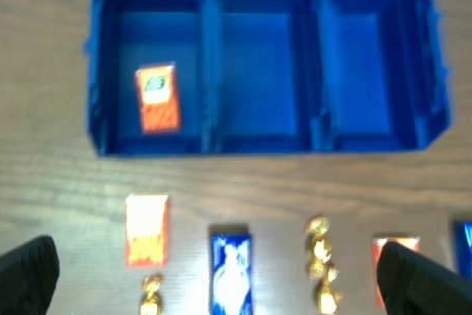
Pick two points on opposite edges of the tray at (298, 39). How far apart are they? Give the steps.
Actual size: about 28.8 cm
Opposite edges: (87, 55), (440, 55)
Size in the image = 440 - 87 = 353 px
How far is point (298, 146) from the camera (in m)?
0.31
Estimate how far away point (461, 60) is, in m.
0.37
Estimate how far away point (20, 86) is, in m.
0.33
